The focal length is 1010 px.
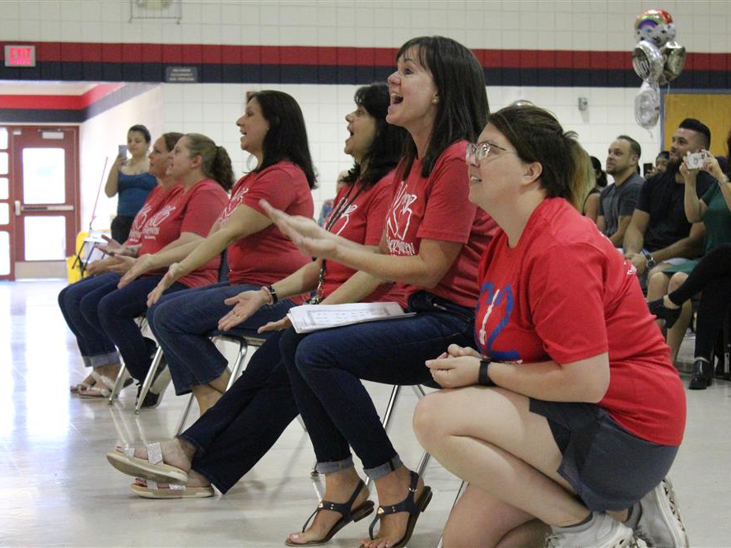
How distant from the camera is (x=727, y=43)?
34.7 feet

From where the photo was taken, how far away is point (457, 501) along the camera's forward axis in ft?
6.93

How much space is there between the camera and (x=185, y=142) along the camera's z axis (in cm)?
447

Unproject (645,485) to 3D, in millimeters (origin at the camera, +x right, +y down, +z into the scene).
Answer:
(532, 401, 1919)

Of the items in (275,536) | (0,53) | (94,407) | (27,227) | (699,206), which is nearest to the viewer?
(275,536)

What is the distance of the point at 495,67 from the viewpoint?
10.1m

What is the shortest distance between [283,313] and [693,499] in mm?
1390

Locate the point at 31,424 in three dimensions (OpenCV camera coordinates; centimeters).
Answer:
(-137, 62, 412)

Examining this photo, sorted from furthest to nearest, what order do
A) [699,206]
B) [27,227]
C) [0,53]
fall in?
[27,227] → [0,53] → [699,206]

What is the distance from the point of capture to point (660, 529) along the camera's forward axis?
1.99 metres

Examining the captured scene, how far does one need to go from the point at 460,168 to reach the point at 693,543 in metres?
1.10

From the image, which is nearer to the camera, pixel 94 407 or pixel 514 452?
pixel 514 452

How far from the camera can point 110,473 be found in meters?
3.28

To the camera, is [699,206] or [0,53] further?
[0,53]

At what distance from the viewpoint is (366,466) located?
2448 millimetres

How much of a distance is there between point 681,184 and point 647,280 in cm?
57

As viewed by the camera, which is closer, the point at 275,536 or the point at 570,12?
the point at 275,536

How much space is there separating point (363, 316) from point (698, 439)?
1.87m

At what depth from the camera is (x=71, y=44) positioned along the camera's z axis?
9082mm

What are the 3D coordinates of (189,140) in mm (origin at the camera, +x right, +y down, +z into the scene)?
(-785, -597, 4476)

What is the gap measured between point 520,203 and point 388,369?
59 centimetres

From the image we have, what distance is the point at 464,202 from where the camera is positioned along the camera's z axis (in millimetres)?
2371

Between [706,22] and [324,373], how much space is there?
9335mm
